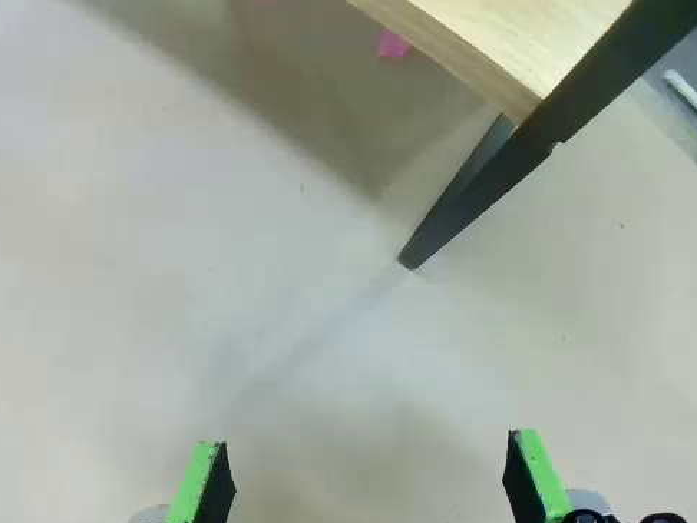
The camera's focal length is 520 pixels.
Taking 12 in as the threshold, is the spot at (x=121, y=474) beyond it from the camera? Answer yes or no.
No

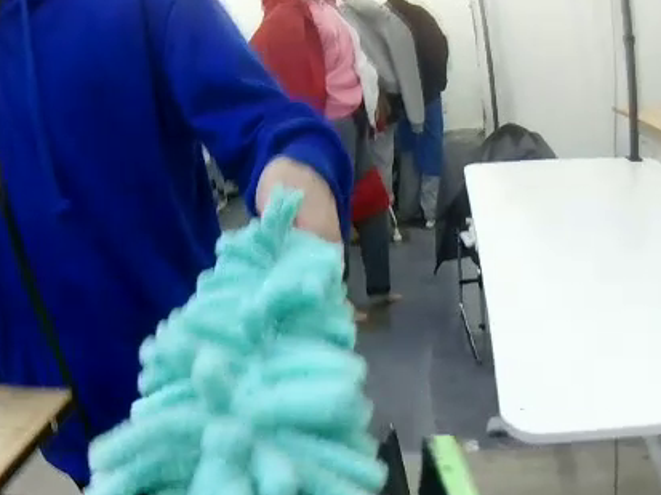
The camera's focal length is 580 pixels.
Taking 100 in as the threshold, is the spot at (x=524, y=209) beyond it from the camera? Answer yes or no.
No

